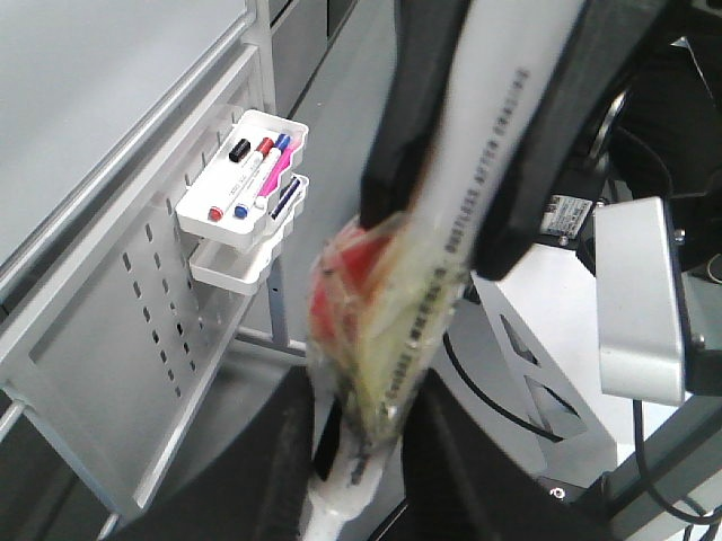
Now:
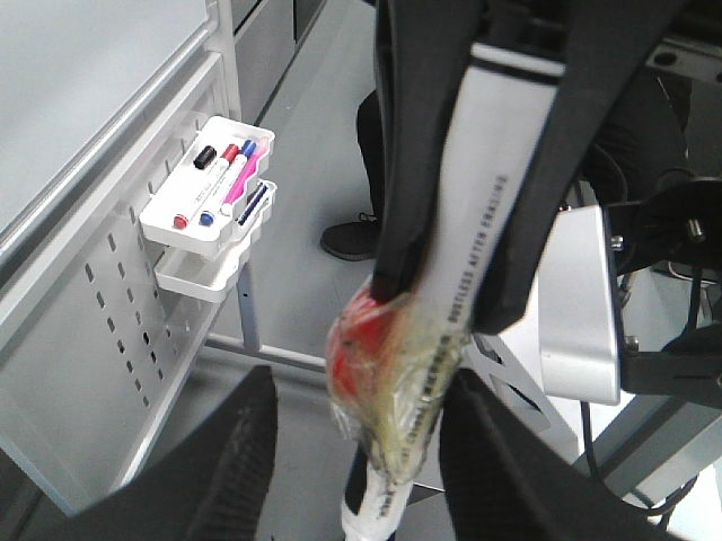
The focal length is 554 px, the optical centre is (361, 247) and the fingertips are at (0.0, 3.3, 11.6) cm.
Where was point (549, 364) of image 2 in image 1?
[609, 361]
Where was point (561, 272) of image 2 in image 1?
[620, 264]
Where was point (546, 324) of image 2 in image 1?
[605, 319]
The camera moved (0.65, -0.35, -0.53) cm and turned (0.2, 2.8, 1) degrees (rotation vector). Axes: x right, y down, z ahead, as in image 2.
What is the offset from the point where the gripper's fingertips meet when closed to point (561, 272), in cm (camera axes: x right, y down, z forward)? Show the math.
Same point in image 1: (620, 264)
Lens distortion: small
With the camera's turn undone = (620, 264) rotated by (-0.2, -2.8, -1) degrees = (588, 261)
Parallax in x = 588 - 561 = 27 px
Pixels from centre = 588 - 361 = 227 px
Depth = (focal length · move right - pixels from centre · move ahead) / parallax = (554 · 0.65 - 227 · (-0.53)) / 27 = (360.1 - (-120.31)) / 27 = 480.41 / 27 = 17.8 cm
Right of the camera = (x - centre x) · depth / focal length = (561 - 361) · 17.8 / 554 = 6.4 cm
Down from the camera = (y - centre y) · depth / focal length = (272 - 247) · 17.8 / 554 = 0.8 cm
From the fingertips = (right, down, depth) - fingertips = (6.4, 0.8, 17.8) - (0.0, 3.3, 11.6) = (6.4, -2.5, 6.2) cm
Between the fingers? no
